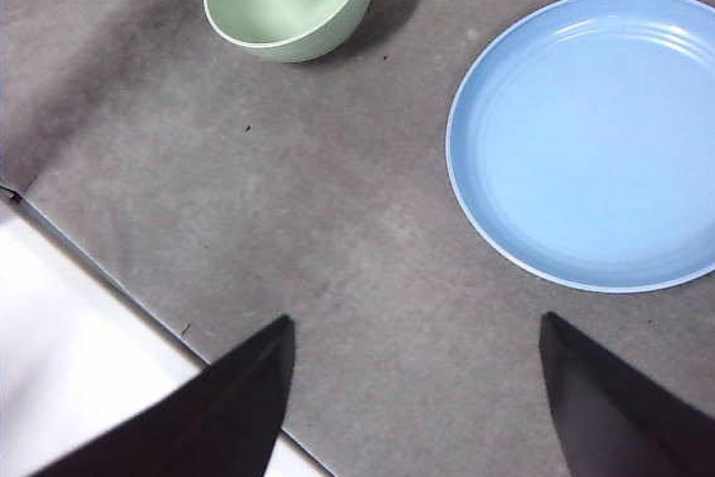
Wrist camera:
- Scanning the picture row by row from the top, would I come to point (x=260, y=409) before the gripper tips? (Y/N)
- N
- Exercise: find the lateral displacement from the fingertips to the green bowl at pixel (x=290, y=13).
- left 104 mm
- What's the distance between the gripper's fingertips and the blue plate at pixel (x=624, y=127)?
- 287 mm
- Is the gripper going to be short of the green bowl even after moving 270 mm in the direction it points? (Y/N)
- Y
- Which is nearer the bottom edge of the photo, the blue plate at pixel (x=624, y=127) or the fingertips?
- the fingertips
